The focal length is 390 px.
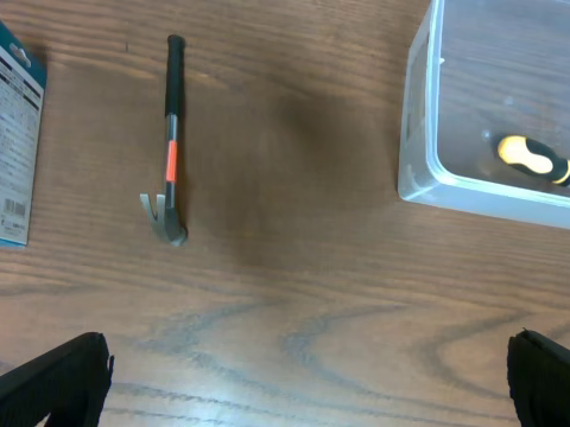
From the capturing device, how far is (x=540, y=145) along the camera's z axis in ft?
1.090

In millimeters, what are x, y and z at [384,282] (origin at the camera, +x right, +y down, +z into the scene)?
(85, 59, 323)

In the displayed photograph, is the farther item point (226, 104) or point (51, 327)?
point (226, 104)

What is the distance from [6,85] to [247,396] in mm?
284

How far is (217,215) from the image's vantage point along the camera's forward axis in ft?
1.071

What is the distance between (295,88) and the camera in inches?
14.03

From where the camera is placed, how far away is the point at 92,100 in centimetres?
34.0

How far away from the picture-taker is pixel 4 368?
0.293 meters

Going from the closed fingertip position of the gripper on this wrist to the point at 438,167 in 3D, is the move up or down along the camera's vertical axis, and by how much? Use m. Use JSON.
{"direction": "up", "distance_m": 0.064}

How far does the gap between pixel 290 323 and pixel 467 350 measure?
0.505 feet

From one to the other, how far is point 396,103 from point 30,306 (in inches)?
13.67

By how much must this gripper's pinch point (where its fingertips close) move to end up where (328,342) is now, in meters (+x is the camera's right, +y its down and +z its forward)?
(0.027, 0.070, 0.215)

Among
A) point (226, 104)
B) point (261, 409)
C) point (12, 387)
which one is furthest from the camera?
point (226, 104)

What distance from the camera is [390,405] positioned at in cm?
30.3

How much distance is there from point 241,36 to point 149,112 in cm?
11.1

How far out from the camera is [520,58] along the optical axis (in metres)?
0.379

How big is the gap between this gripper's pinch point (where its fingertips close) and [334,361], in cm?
23.1

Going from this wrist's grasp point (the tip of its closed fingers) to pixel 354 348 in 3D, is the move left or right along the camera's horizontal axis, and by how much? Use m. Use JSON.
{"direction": "right", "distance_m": 0.049}

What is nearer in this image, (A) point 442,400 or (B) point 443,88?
(A) point 442,400

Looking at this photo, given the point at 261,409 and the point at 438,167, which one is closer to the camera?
the point at 438,167

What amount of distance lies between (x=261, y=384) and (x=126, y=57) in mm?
300

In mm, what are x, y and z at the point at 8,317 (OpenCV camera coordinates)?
(-201, 76, 300)

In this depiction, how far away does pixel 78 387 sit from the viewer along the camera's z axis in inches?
3.39

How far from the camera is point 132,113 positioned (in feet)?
1.116

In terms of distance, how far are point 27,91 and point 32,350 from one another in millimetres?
194

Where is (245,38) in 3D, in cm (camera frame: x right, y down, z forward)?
(-3.6, -16.3, 36.4)

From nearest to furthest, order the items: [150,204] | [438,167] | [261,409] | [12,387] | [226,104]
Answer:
[12,387], [438,167], [261,409], [150,204], [226,104]
